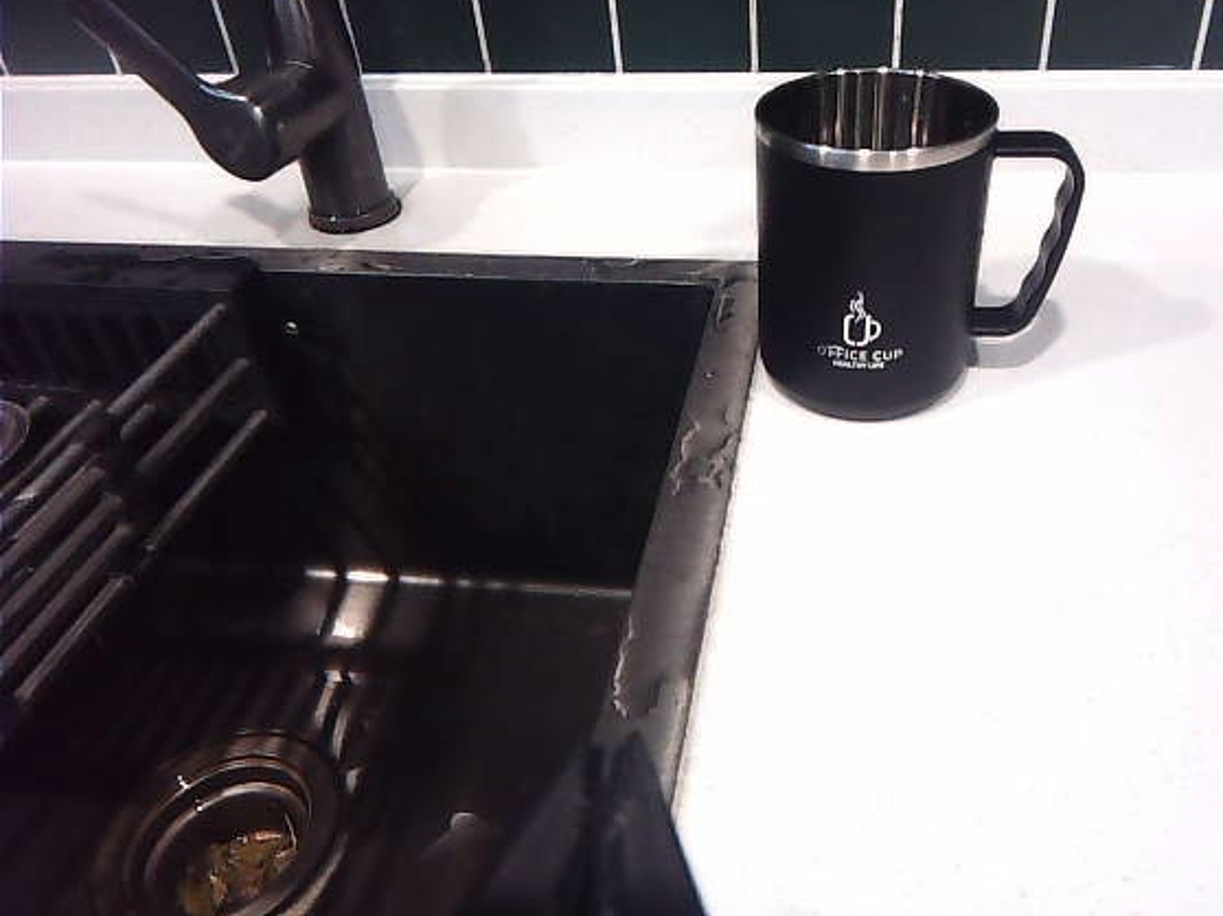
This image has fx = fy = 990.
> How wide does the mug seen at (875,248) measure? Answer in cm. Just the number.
11.2
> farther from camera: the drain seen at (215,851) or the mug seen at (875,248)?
drain
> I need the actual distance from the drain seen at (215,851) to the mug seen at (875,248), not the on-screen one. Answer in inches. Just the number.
17.0
